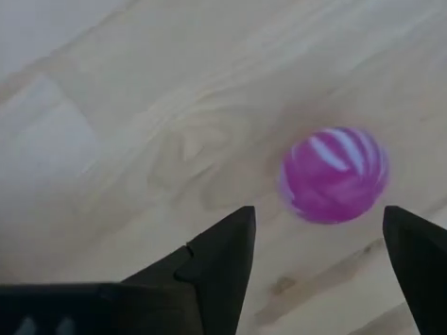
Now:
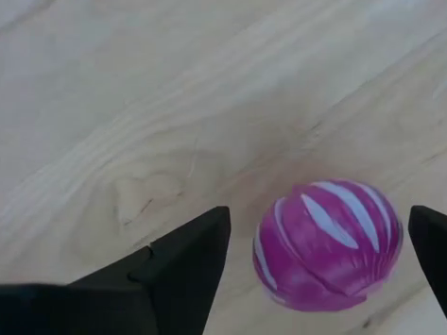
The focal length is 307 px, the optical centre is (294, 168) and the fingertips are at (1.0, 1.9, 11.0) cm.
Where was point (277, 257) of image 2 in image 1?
[295, 179]
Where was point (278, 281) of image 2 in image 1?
[295, 194]
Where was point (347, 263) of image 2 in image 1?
[343, 182]
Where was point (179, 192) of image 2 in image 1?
[226, 139]
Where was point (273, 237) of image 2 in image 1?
[292, 167]
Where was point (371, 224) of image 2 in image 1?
[359, 156]
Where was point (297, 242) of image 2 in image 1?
[308, 172]
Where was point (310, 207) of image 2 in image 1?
[317, 146]
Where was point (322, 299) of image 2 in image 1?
[328, 207]
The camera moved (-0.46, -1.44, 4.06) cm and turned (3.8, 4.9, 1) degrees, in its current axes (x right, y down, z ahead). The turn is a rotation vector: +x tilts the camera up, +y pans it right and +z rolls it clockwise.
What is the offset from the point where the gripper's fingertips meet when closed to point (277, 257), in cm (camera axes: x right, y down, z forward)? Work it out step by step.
Match in image 1: (295, 179)
Lens distortion: small
Corrected for the turn = (295, 179) rotated by (-3.8, -4.9, -1) degrees = (269, 200)
Shift in y = 200 - 257 = -57 px
Pixels from centre = 200 - 168 = 32 px
Depth = (focal length * move down - pixels from centre * move ahead) / shift = (307 * (-1.44) - 32 * 4.06) / (-57) = (-442.08 - 129.92) / (-57) = -572 / (-57) = 10.0 cm
Right of the camera = (x - centre x) * depth / focal length = (277 - 294) * 10.0 / 307 = -0.6 cm
Down from the camera = (y - centre y) * depth / focal length = (257 - 168) * 10.0 / 307 = 2.9 cm
Offset = (right, down, depth) - fingertips = (-0.6, 2.9, 10.0) - (1.0, 1.9, 11.0) = (-1.6, 1.0, -1.0) cm
Between the fingers? yes
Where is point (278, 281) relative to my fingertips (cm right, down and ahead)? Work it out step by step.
Match in image 1: (295, 194)
Lens distortion: small
Corrected for the turn = (295, 194) rotated by (-3.8, -4.9, -1) degrees = (269, 215)
Shift in y = 215 - 281 = -66 px
Pixels from centre = 215 - 168 = 47 px
Depth = (focal length * move down - pixels from centre * move ahead) / shift = (307 * (-1.44) - 47 * 4.06) / (-66) = (-442.08 - 190.82) / (-66) = -632.9 / (-66) = 9.6 cm
Right of the camera = (x - centre x) * depth / focal length = (278 - 294) * 9.6 / 307 = -0.5 cm
Down from the camera = (y - centre y) * depth / focal length = (281 - 168) * 9.6 / 307 = 3.5 cm
Offset = (right, down, depth) - fingertips = (-0.5, 3.5, 9.6) - (1.0, 1.9, 11.0) = (-1.5, 1.6, -1.4) cm
Between the fingers? maybe
